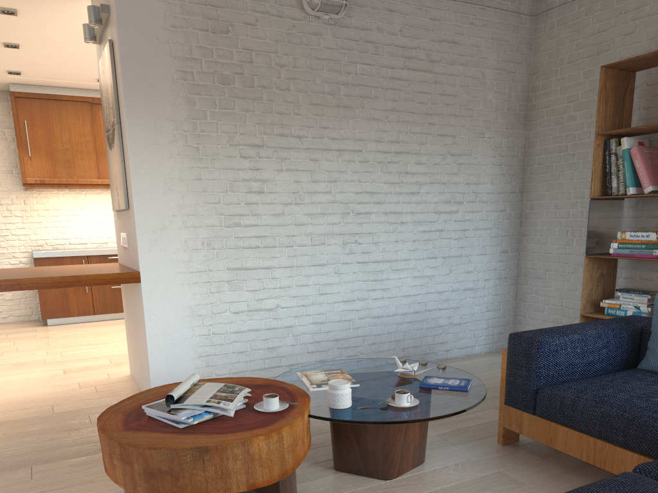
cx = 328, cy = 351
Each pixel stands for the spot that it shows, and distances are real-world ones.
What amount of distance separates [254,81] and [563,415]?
9.29 ft

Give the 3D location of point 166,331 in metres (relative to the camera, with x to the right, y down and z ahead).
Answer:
(-1.09, -0.13, 3.74)

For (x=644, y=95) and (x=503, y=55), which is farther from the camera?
(x=503, y=55)

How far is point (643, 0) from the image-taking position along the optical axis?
3.84m

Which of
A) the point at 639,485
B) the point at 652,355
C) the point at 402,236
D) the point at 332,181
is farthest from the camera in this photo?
the point at 402,236

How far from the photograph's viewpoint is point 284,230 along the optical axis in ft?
13.1

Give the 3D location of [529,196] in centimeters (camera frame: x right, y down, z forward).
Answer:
(176, -135, 492)

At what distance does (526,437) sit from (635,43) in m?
2.94

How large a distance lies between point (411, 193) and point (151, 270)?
82.7 inches

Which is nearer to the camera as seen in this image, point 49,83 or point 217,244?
point 217,244

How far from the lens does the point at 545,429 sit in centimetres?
276

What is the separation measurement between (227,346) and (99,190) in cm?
466

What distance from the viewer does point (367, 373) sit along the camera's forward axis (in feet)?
9.84

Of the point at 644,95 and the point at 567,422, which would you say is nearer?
the point at 567,422

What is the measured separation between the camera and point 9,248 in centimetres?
708

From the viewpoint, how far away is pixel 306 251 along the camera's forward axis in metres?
4.10

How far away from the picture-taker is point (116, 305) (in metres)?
7.23

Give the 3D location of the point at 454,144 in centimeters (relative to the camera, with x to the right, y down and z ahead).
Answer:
(101, -167, 452)

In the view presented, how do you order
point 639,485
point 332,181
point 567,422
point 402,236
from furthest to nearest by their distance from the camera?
point 402,236 > point 332,181 > point 567,422 > point 639,485

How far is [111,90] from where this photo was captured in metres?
3.55

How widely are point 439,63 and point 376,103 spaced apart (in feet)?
2.15

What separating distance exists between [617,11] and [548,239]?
5.51 feet

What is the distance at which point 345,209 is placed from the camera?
4183mm
